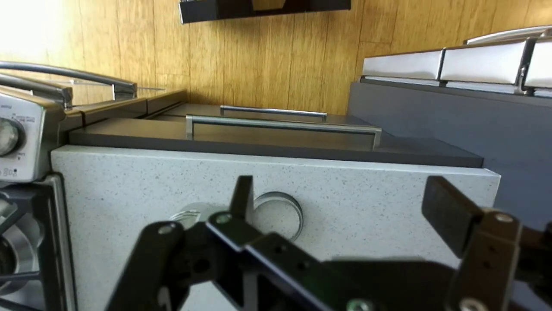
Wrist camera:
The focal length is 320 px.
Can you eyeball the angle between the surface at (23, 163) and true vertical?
around 67°
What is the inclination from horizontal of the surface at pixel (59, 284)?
around 74°
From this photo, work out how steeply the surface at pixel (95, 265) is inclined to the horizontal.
around 0°
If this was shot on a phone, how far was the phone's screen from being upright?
around 75°
